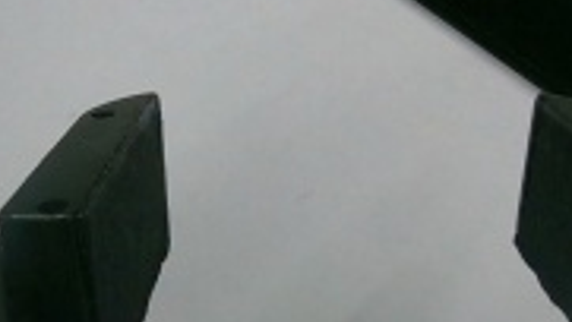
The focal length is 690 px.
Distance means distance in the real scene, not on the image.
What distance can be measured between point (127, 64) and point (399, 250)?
0.09 m

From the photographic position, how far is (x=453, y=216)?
0.533 feet

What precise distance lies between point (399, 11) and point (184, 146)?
7.6 centimetres

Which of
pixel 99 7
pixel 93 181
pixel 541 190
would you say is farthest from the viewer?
pixel 99 7

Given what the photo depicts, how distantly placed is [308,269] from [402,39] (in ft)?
0.25

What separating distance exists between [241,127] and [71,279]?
0.331 feet

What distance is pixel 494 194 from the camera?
166 mm

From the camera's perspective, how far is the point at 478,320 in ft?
0.49

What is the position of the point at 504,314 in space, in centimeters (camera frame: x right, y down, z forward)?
(4.8, 3.4, 14.9)

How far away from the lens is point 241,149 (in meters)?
0.17

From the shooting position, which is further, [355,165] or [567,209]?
[355,165]

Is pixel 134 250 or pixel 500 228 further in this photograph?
pixel 500 228

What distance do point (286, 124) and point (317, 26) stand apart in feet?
0.12

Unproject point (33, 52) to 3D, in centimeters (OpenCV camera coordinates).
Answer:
(-6.8, -2.9, 18.8)

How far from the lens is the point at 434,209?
0.16 metres

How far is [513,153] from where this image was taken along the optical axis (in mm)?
173

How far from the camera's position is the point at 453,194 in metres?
0.17

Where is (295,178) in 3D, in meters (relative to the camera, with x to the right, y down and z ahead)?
(0.002, 0.004, 0.168)

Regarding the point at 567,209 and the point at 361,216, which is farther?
the point at 361,216

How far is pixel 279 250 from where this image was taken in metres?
0.16

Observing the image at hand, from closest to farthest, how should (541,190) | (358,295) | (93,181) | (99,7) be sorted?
1. (93,181)
2. (541,190)
3. (358,295)
4. (99,7)

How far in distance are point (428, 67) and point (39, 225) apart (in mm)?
134

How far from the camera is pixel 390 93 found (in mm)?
183
